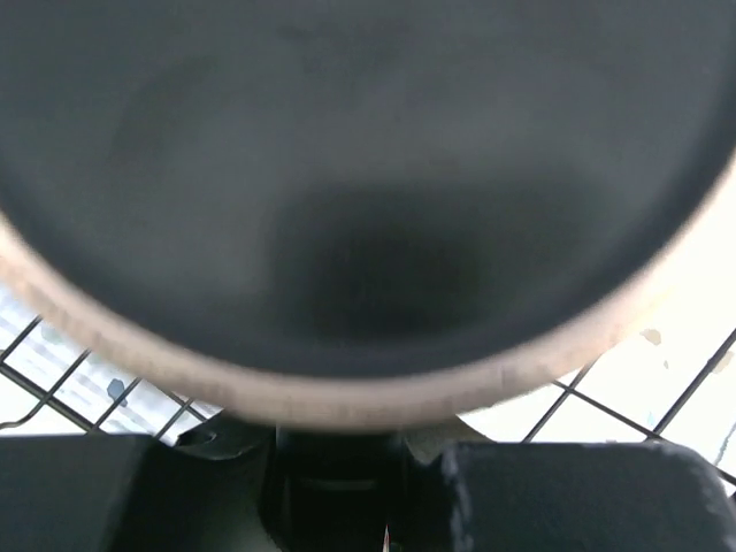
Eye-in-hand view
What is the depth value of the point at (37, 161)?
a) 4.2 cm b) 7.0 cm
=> b
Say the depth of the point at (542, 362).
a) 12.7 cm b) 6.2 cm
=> b
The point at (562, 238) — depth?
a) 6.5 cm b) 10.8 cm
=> a
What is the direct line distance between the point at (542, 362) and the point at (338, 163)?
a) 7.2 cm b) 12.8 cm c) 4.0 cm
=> c
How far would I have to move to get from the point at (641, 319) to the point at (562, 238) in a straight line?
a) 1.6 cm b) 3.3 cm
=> a
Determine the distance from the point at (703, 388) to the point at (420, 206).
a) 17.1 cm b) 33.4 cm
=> b
